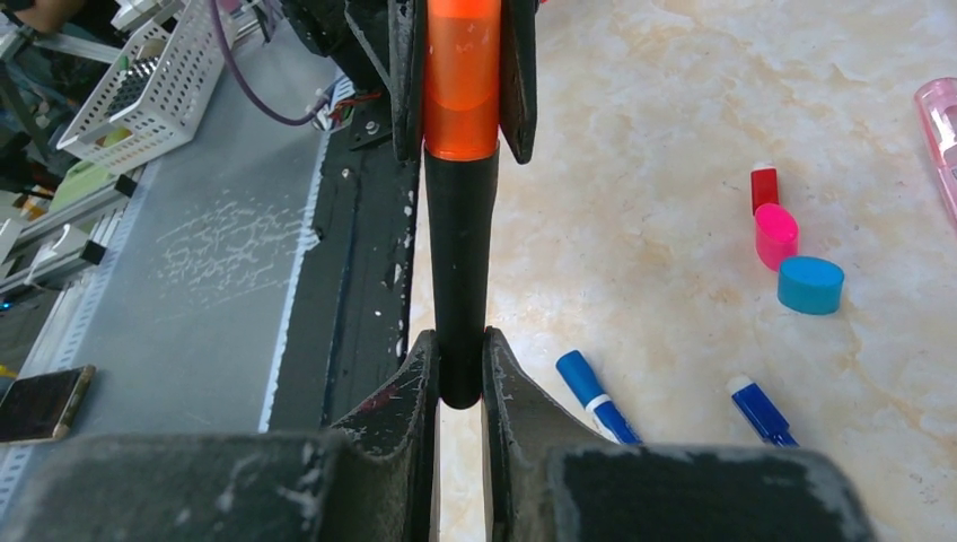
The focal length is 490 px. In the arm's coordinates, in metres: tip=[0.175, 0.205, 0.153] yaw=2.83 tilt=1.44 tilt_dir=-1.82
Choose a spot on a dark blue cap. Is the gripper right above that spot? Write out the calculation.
Dark blue cap: pixel (576, 372)
Going straight down, the gripper lands at: (589, 442)
Gap right in the picture ~ 0.000 m
Gap up in the picture ~ 0.035 m
Picture right, in the arm's axes = (cos(yaw), sin(yaw)) = (cos(2.83), sin(2.83)) = (-0.952, 0.307)
Picture up, in the arm's axes = (-sin(yaw), cos(yaw)) = (-0.307, -0.952)
Move = gap right * picture right + gap up * picture up = 0.000 * (-0.952, 0.307) + 0.035 * (-0.307, -0.952) = (-0.011, -0.033) m
Target = tip + move = (0.175, 0.205) + (-0.011, -0.033) = (0.164, 0.172) m
Length of the move = sqrt((-0.011)**2 + (-0.033)**2) = 0.035 m
Lined up (within 0.02 m)? 0.035 >= 0.02, so no
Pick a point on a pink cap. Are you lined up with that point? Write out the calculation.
Pink cap: pixel (775, 225)
Going straight down, the gripper lands at: (589, 442)
Gap right in the picture ~ 0.113 m
Gap up in the picture ~ 0.085 m
Picture right, in the arm's axes = (cos(yaw), sin(yaw)) = (cos(2.83), sin(2.83)) = (-0.952, 0.307)
Picture up, in the arm's axes = (-sin(yaw), cos(yaw)) = (-0.307, -0.952)
Move = gap right * picture right + gap up * picture up = 0.113 * (-0.952, 0.307) + 0.085 * (-0.307, -0.952) = (-0.134, -0.046) m
Target = tip + move = (0.175, 0.205) + (-0.134, -0.046) = (0.041, 0.159) m
Length of the move = sqrt((-0.134)**2 + (-0.046)**2) = 0.142 m
Lined up (within 0.02 m)? 0.142 >= 0.02, so no
